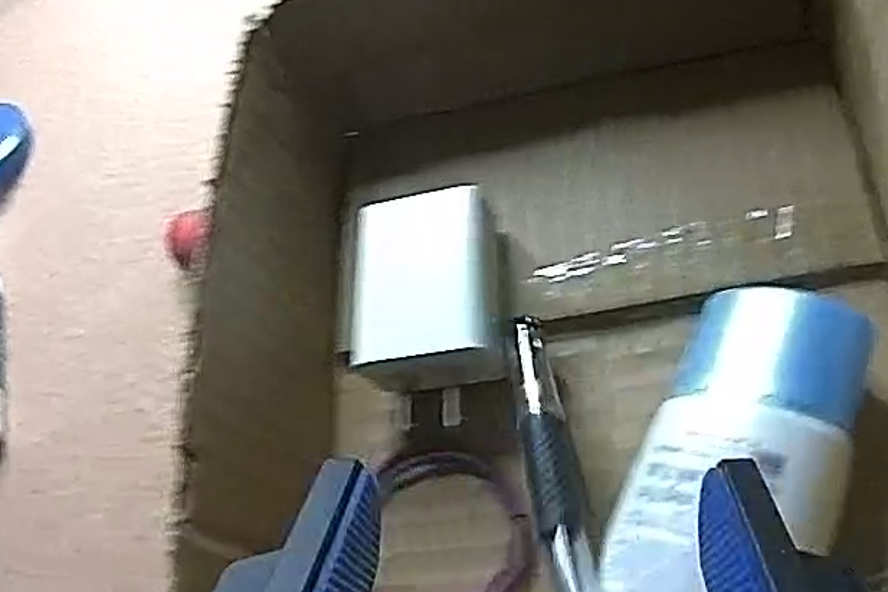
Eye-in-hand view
1. After swapping the blue cap at (779, 352) with the white charger, is the white charger on the right or left side of the blue cap at (779, 352), as seen by the camera?
a) right
b) left
a
2. If this photo were printed on thin paper and viewed from the front, which side would the blue cap at (779, 352) be on, left or right?
a) left
b) right
b
